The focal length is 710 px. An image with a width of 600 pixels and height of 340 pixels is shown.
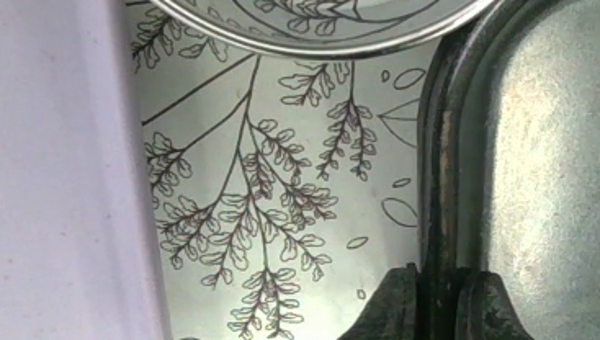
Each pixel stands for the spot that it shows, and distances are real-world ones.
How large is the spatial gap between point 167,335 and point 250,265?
0.03m

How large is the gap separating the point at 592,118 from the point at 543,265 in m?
0.04

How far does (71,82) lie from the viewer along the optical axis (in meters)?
0.14

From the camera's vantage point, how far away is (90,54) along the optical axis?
0.448 ft

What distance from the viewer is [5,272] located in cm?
15.3

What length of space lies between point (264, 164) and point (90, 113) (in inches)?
1.27

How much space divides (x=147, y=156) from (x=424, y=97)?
0.06 meters

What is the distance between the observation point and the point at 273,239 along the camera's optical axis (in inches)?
5.90

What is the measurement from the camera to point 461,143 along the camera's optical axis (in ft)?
0.44

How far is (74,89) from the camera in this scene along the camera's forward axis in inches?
5.46

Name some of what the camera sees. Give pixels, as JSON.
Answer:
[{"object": "steel ring cutter", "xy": [300, 36]}]

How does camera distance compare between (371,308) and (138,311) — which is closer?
(371,308)

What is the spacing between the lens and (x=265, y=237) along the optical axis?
0.491 feet

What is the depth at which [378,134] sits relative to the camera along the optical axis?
14.1 centimetres

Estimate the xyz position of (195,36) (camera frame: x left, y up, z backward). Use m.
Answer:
(0.018, 0.024, -0.136)

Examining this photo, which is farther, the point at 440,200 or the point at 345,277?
the point at 345,277

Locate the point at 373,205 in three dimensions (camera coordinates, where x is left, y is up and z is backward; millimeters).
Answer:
(-15, -7, -146)
